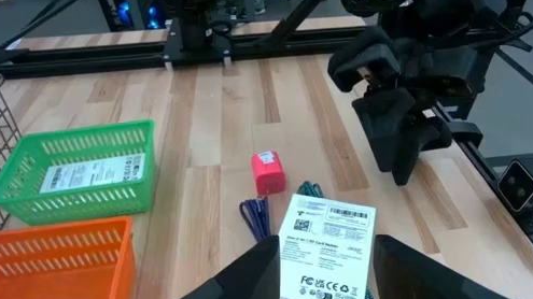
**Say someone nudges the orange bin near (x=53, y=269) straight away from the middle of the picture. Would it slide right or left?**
Left.

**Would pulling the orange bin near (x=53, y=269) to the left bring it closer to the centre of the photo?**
No.

